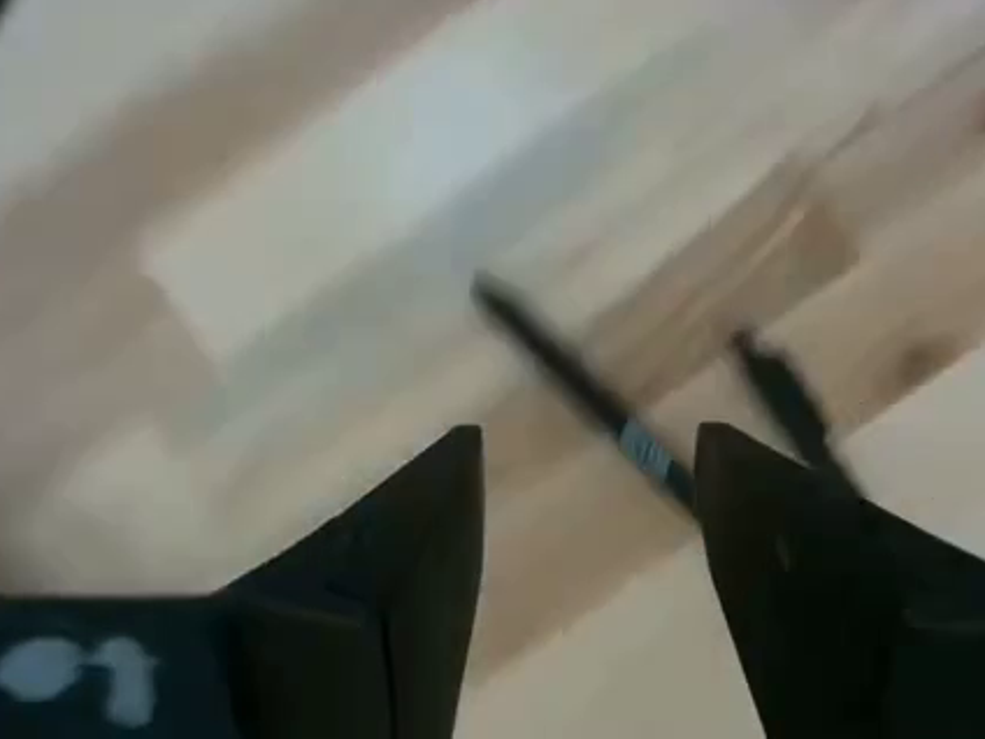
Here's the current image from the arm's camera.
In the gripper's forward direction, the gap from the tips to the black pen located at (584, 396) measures 11.3 centimetres.
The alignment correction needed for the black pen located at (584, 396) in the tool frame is 0.6 centimetres to the right and 4.3 centimetres down.
